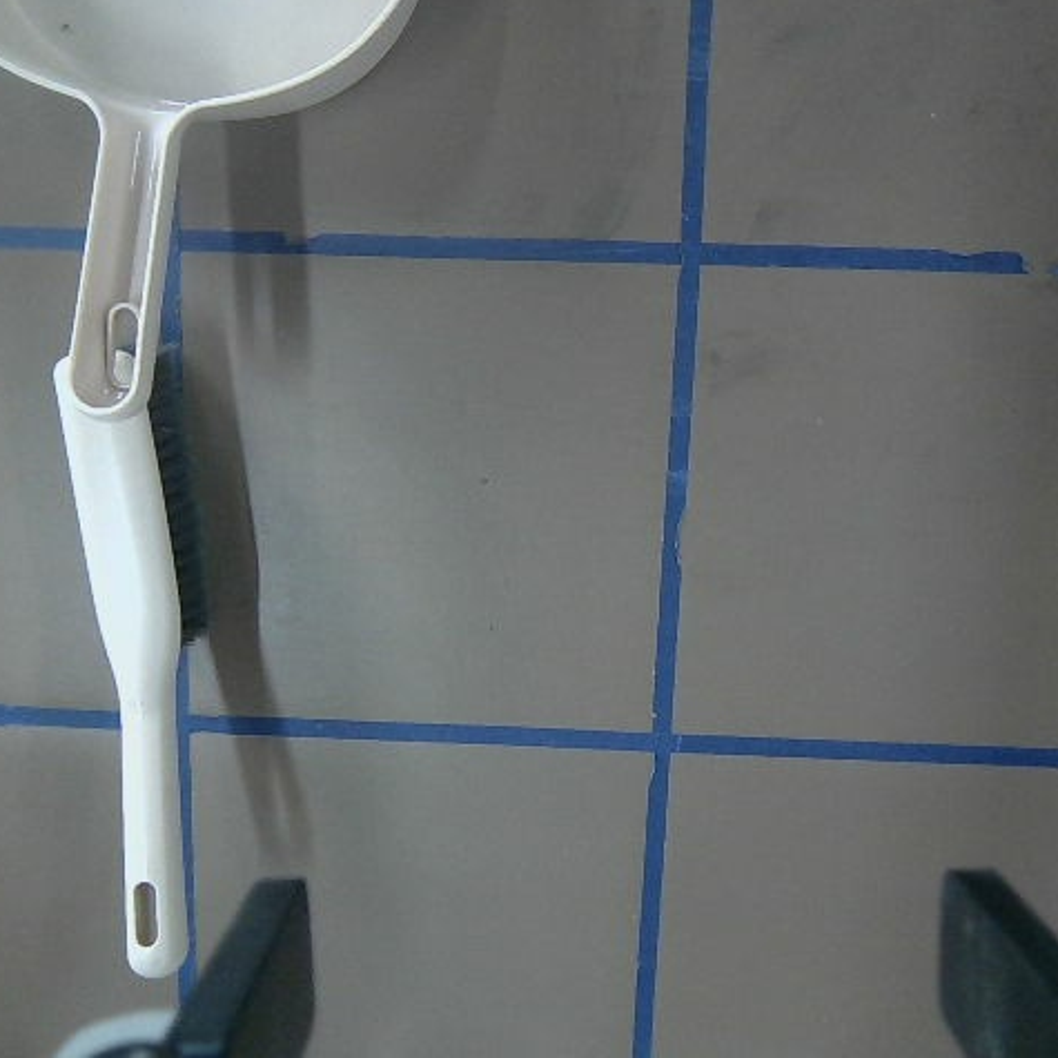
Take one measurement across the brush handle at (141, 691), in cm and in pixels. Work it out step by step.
Physical size ~ 24.9 cm
Edge pixels: (107, 419), (177, 967)
Size in the image = sqrt((177 - 107)**2 + (967 - 419)**2) = 552 px
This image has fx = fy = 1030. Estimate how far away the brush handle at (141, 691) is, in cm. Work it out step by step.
Depth = focal length * physical size / size in the image = 1030 * 24.9 / 552 = 46.5 cm
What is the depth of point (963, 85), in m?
0.46
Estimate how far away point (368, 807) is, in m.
0.53
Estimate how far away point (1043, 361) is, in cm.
47.9
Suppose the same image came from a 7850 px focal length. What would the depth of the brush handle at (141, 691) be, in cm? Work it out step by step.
Depth = focal length * physical size / size in the image = 7850 * 24.9 / 552 = 354.1 cm
